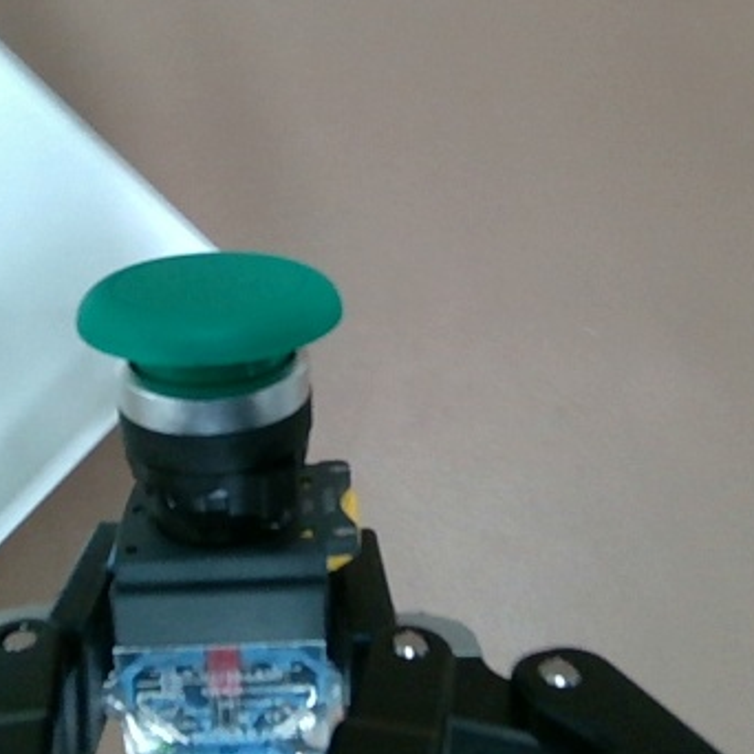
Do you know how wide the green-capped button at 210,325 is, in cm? About 3.8 cm.
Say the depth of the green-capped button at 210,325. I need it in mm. About 121 mm.
